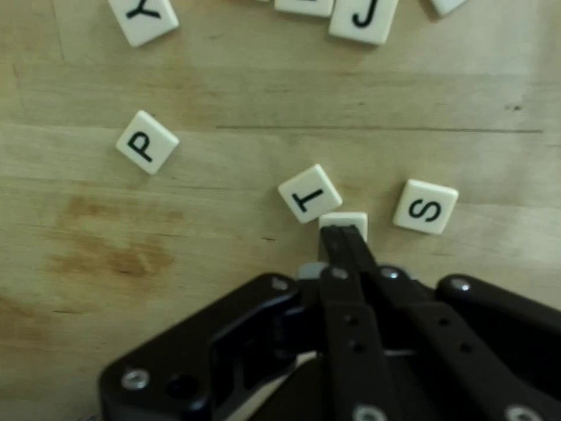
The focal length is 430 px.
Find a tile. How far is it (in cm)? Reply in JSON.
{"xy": [429, 199], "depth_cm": 15.9}
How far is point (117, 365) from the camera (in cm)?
9.0
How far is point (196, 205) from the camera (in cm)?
17.9
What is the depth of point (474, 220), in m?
0.165
